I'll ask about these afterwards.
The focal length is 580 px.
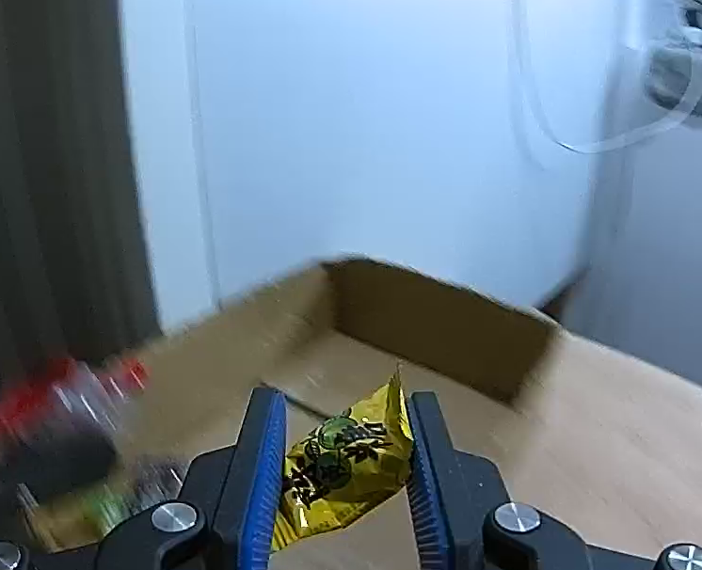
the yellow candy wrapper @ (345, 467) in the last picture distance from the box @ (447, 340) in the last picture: 0.244 metres
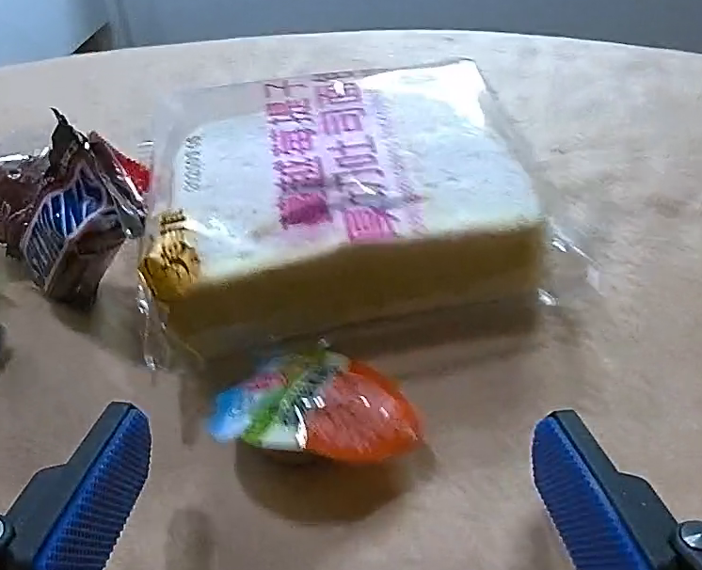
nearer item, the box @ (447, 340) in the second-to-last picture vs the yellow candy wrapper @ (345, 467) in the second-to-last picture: The yellow candy wrapper
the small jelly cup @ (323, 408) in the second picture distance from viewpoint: 0.127 metres
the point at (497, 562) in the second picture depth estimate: 0.113 metres
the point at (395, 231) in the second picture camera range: 0.141 metres
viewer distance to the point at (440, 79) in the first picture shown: 0.420 metres
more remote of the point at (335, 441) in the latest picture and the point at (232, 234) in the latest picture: The point at (232, 234) in the latest picture
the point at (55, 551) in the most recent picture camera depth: 0.069 metres
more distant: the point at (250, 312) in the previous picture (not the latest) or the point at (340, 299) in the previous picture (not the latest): The point at (340, 299) in the previous picture (not the latest)
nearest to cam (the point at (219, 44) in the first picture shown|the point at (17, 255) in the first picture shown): The point at (219, 44) in the first picture shown
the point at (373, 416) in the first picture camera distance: 0.120 metres
